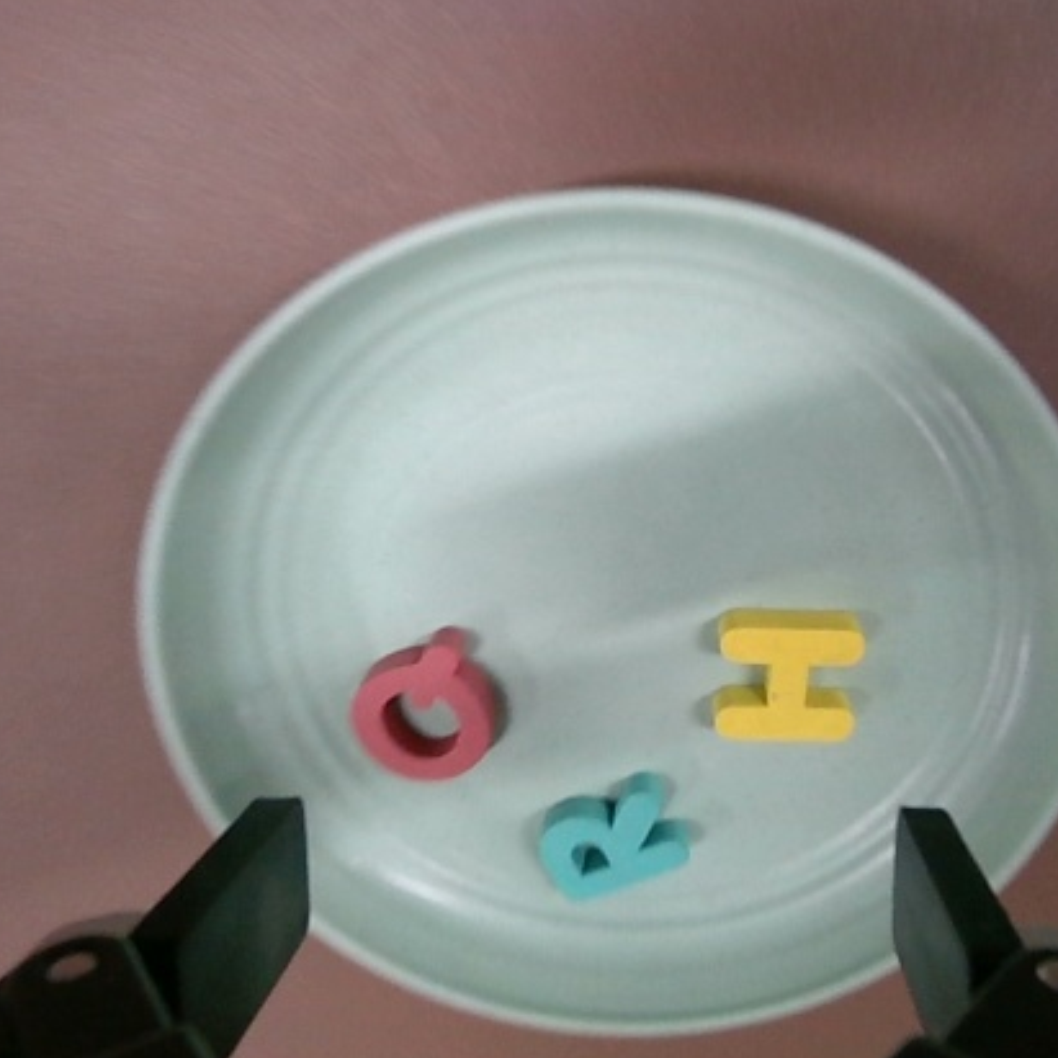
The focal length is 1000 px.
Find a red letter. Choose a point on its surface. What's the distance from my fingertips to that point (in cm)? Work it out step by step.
Where the fingertips would meet: at (604, 856), depth ≈ 16.4 cm
Red letter: at (431, 709), depth ≈ 23.6 cm
Forward = object depth - fingertip depth = 23.6 - 16.4 = 7.2 cm
Right of the fingertips ≈ -4.6 cm
Down from the fingertips ≈ -0.8 cm
Straight-line distance = √(forward² + right² + down²) = √(7.2² + (-4.6)² + (-0.8)²) = 8.6 cm
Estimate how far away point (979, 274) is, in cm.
20.4
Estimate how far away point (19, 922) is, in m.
0.264
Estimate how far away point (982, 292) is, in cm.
20.6
